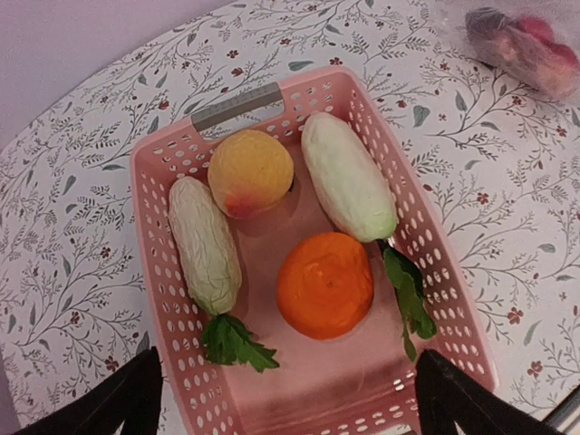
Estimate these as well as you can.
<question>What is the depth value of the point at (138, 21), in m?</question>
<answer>0.394 m</answer>
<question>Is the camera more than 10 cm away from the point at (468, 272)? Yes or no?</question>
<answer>yes</answer>
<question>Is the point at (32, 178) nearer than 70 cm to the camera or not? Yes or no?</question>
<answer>yes</answer>
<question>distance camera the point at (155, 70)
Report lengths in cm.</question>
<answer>39.9 cm</answer>
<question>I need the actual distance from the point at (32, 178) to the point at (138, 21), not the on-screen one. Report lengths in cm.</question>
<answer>30.6 cm</answer>
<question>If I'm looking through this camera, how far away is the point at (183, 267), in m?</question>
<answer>0.246 m</answer>
